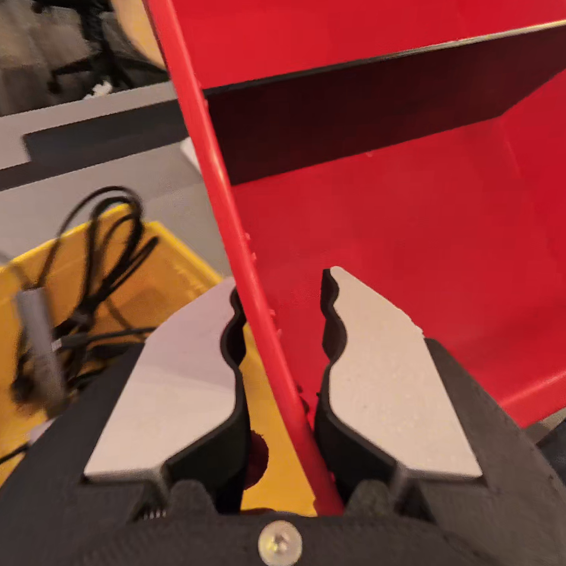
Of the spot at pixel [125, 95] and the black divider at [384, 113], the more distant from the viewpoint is the spot at pixel [125, 95].
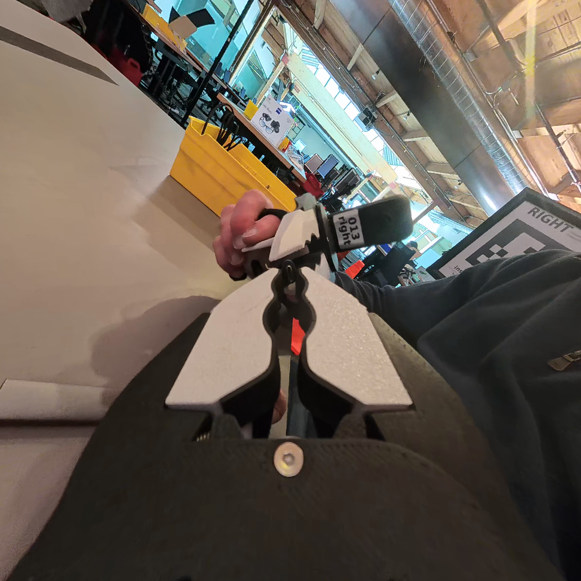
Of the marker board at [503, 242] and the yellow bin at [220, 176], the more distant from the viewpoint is the marker board.
